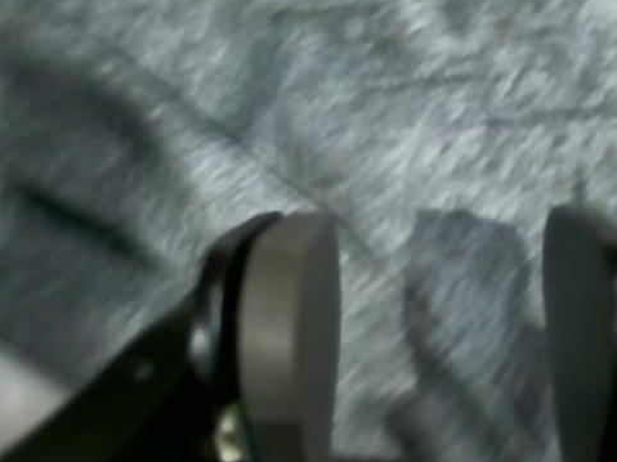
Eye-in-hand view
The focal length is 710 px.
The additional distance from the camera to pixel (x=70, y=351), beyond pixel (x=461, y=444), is 5cm.
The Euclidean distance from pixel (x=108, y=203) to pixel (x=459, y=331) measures 10cm.
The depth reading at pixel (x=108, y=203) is 20cm.
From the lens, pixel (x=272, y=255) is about 9cm away.
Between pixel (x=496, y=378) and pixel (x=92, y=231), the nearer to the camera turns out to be pixel (x=496, y=378).
